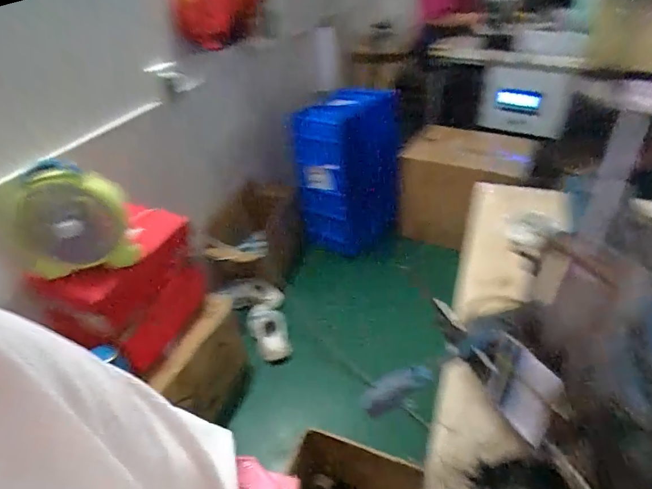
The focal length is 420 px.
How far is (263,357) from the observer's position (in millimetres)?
1358

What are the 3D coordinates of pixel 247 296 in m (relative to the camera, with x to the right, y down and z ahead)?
(-0.289, 0.193, 1.535)

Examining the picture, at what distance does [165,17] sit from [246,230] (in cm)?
81.4

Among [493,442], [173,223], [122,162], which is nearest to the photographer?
[493,442]

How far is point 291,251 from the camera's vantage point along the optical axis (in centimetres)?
153.7

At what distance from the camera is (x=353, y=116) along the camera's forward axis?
1.253m

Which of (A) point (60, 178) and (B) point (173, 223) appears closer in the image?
(A) point (60, 178)

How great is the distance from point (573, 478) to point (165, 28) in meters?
1.217

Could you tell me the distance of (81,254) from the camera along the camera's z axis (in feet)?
2.922

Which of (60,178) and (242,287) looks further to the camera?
(242,287)

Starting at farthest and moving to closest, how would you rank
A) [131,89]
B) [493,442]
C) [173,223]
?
[131,89], [173,223], [493,442]

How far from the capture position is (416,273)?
139.4 centimetres

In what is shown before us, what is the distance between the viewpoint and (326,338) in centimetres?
137.1

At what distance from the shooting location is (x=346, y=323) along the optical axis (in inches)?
55.04

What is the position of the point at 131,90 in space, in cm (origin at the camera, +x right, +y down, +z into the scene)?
(-59.1, -46.6, 125.3)

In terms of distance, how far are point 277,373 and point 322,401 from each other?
0.170 meters

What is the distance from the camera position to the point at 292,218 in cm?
152.2

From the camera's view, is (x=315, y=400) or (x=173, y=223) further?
(x=315, y=400)

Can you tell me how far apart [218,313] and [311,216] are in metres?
0.511

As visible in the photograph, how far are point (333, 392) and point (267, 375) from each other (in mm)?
221

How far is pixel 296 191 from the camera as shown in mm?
1496

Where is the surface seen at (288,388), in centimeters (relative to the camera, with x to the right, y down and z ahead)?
(-12.3, 46.5, 134.5)

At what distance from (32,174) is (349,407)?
1.042 metres
